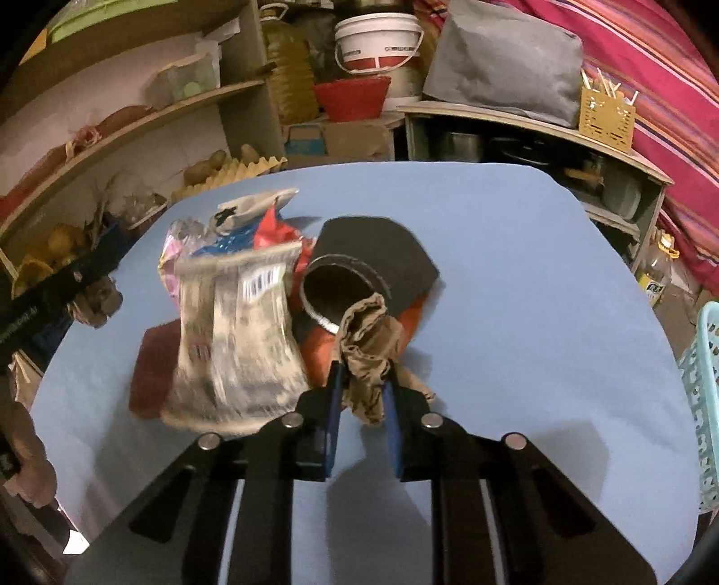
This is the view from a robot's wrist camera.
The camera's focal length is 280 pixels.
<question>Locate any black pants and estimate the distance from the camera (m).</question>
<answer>I don't see the black pants anywhere in the frame.</answer>
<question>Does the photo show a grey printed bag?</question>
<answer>Yes.</answer>
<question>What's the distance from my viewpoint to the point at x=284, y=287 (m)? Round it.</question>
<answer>About 0.16 m from the camera.</answer>
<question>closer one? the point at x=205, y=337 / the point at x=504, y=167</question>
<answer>Going with the point at x=205, y=337.</answer>
